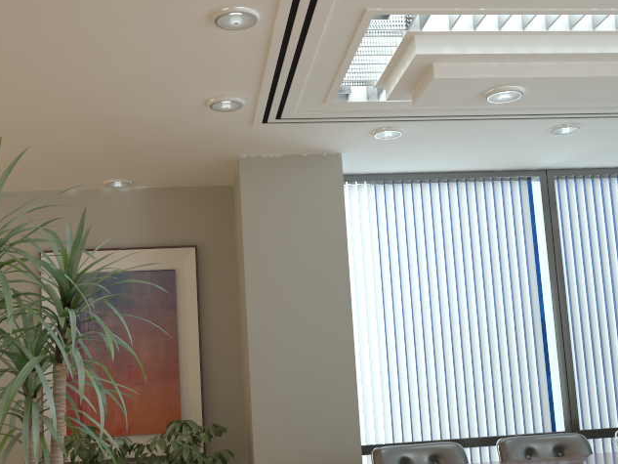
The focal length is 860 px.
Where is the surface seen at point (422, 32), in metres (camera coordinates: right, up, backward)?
(0.59, 1.03, -4.50)

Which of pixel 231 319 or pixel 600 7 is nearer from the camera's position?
pixel 600 7

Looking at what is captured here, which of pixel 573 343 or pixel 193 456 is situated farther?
pixel 573 343

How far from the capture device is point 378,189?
7459 millimetres

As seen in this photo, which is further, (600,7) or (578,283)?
(578,283)

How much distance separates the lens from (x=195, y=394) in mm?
7055

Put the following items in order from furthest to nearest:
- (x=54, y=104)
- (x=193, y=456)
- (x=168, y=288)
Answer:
(x=168, y=288) → (x=193, y=456) → (x=54, y=104)

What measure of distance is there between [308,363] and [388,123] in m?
1.85

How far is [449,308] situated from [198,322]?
2.15m

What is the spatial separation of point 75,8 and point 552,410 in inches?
207

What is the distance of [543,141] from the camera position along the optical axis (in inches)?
263

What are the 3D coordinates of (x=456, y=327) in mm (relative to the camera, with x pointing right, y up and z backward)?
(1259, -819, -7328)

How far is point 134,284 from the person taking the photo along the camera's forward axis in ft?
23.5

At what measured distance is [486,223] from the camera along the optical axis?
7583 mm

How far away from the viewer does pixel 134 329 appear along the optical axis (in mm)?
7090

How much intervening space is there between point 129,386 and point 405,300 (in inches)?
95.0

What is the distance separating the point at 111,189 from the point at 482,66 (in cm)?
375

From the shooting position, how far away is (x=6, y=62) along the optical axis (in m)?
4.54

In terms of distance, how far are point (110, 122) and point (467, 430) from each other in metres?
3.87

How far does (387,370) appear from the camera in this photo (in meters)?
7.19

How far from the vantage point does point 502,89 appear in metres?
4.84

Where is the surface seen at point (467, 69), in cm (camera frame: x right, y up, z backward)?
(85, 87, -467)

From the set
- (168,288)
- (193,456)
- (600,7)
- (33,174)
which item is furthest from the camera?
(168,288)
